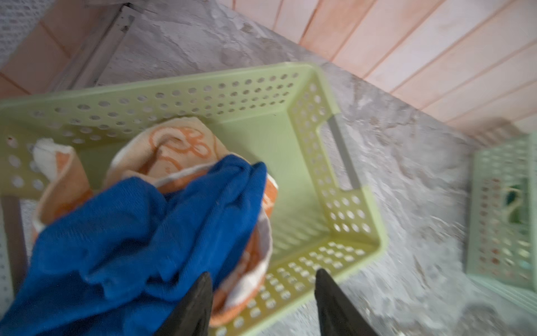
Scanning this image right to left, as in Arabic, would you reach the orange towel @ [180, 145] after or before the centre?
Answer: after
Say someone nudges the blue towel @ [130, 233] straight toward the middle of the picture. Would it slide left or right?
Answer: right
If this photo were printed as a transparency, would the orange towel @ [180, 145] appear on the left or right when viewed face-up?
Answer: left
